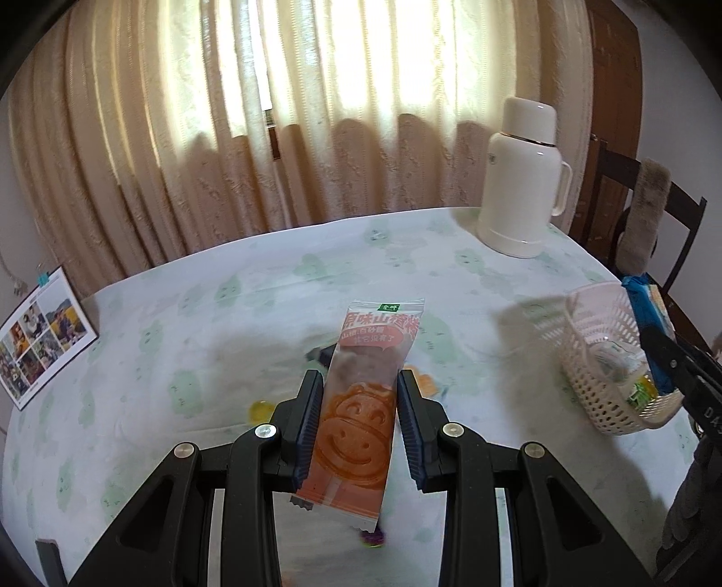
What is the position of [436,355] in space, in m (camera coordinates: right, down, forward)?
(0.076, 0.048, 0.264)

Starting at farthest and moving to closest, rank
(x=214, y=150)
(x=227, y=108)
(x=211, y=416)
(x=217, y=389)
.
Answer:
(x=214, y=150) > (x=227, y=108) > (x=217, y=389) > (x=211, y=416)

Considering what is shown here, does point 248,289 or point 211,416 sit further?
point 248,289

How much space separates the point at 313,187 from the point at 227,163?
10.89 inches

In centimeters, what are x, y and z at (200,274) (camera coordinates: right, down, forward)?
(-24.9, -5.0, 38.1)

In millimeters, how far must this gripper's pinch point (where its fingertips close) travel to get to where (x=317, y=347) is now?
156

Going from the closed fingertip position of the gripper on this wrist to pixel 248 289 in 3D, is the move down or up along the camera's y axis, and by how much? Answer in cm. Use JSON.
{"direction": "up", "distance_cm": 5.8}

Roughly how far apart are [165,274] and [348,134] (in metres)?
0.677

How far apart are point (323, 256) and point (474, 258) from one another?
0.728ft

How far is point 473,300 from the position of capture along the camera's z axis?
315mm

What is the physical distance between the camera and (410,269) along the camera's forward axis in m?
0.366

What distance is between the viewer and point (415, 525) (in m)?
0.150

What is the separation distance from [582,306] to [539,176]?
19.7cm

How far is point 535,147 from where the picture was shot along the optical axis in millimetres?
275

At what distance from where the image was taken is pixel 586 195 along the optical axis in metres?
1.103

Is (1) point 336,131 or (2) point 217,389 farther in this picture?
(1) point 336,131

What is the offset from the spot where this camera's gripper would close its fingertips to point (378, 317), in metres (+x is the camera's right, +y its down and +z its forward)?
(0.010, -0.029, 0.020)

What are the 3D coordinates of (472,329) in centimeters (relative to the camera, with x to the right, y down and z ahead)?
(12.3, 2.5, 28.4)

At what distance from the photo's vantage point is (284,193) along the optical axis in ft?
2.544

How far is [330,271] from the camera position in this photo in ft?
1.231

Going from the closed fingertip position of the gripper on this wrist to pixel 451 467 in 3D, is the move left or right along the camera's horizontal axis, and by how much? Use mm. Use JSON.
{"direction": "right", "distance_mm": 26}

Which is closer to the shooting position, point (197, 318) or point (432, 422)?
point (432, 422)

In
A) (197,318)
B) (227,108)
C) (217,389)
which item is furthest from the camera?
(227,108)

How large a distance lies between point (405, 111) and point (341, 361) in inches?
35.59

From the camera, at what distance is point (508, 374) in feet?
0.779

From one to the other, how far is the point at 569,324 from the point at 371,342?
0.586 ft

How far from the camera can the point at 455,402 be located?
0.733ft
